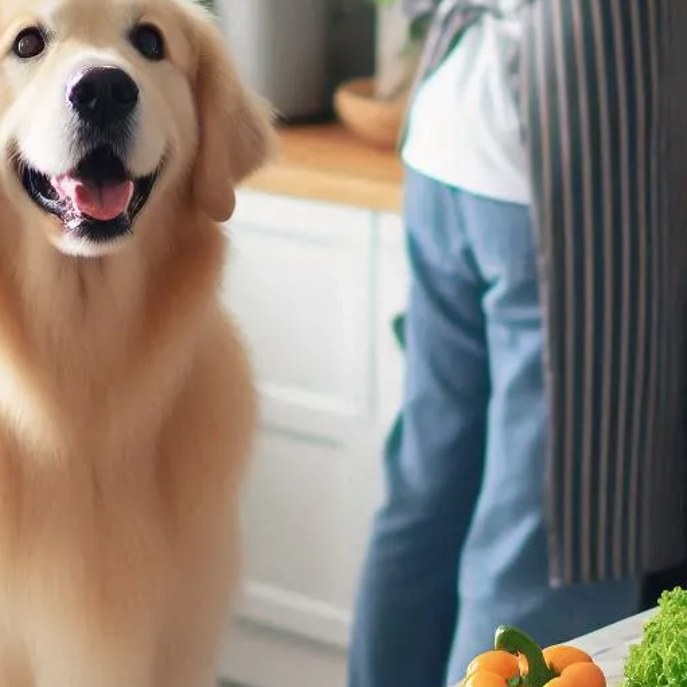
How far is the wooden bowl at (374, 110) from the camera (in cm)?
346.5
